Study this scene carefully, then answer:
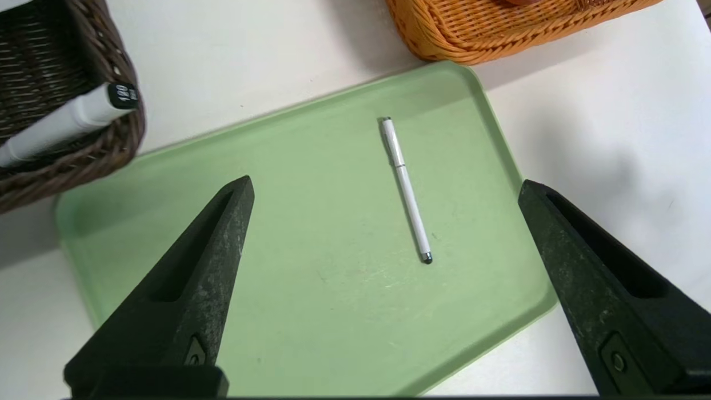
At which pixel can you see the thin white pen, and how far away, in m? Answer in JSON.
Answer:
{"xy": [406, 190], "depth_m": 0.336}

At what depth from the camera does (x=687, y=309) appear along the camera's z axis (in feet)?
0.235

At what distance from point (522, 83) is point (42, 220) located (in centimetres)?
45.5

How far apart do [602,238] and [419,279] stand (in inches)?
9.88

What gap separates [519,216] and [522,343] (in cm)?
12.4

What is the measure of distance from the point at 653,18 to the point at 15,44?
68.1 centimetres

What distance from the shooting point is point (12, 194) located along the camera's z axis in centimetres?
18.1

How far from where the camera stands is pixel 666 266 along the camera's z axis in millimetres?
417

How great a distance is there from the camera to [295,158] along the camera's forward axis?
0.320m

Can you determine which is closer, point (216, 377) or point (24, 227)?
point (216, 377)

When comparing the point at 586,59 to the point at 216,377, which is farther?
the point at 586,59

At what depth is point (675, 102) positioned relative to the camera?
1.516 ft

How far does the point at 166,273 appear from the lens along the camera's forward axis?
0.081m

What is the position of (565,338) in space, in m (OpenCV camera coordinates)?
(0.212, 0.139, 0.368)

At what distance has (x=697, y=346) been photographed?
0.064 meters

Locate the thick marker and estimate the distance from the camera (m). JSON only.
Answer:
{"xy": [60, 127], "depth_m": 0.196}

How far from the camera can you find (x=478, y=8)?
0.389 metres

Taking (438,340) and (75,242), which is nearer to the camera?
(75,242)

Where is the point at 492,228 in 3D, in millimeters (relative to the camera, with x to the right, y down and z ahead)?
(135, 28, 362)
